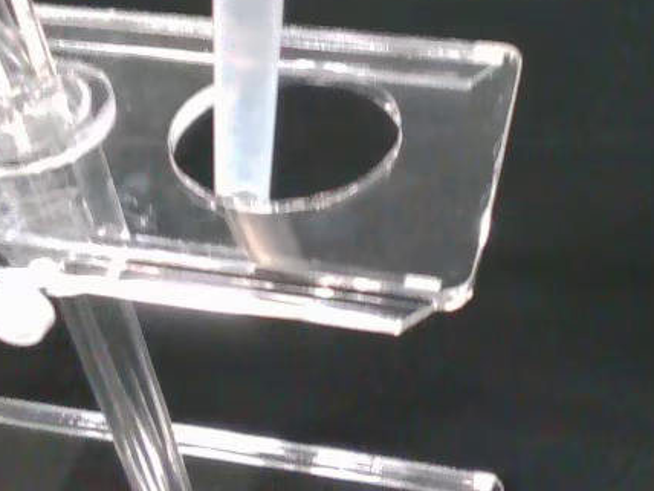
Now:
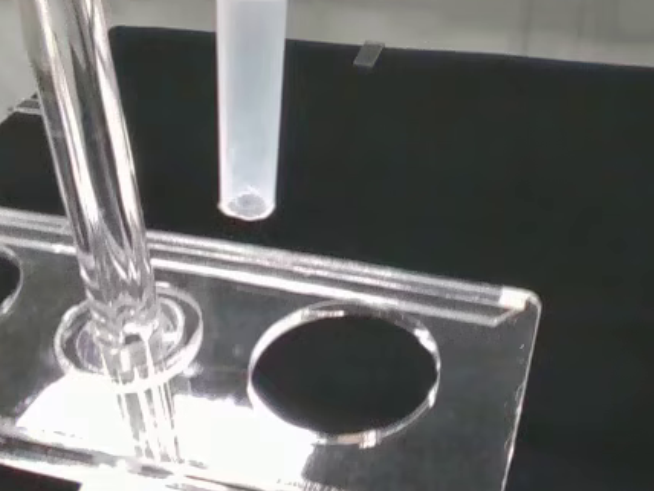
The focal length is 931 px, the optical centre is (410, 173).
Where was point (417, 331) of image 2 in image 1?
[375, 94]
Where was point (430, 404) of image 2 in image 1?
[390, 165]
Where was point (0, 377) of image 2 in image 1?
out of view
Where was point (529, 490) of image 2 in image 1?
[522, 315]
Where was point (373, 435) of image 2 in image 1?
[321, 199]
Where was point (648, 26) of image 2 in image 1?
out of view
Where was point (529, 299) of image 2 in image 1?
[508, 53]
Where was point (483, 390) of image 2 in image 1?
[454, 148]
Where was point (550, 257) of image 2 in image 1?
[537, 87]
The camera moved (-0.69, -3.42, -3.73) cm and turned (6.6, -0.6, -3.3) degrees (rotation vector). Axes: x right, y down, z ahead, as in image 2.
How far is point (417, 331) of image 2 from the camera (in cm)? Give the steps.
In image 1: (375, 94)
Lens distortion: small
Corrected for the turn = (375, 94) rotated by (-6.6, 0.6, 3.3) degrees = (386, 200)
Disparity in y = 200 − 331 = -131 px
Pixels from centre = 200 − 173 = 27 px
Depth = (focal length × move down − pixels from centre × move ahead) / disparity = (931 × (-3.42) − 27 × (-3.73)) / (-131) = (-3184.02 − (-100.71)) / (-131) = -3083.31 / (-131) = 23.5 cm
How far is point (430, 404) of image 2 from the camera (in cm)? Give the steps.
In image 1: (390, 165)
Lens distortion: small
Corrected for the turn = (390, 165) rotated by (-6.6, 0.6, 3.3) degrees = (397, 272)
Disparity in y = 272 − 404 = -132 px
Pixels from centre = 272 − 173 = 99 px
Depth = (focal length × move down − pixels from centre × move ahead) / disparity = (931 × (-3.42) − 99 × (-3.73)) / (-132) = (-3184.02 − (-369.27)) / (-132) = -2814.75 / (-132) = 21.3 cm
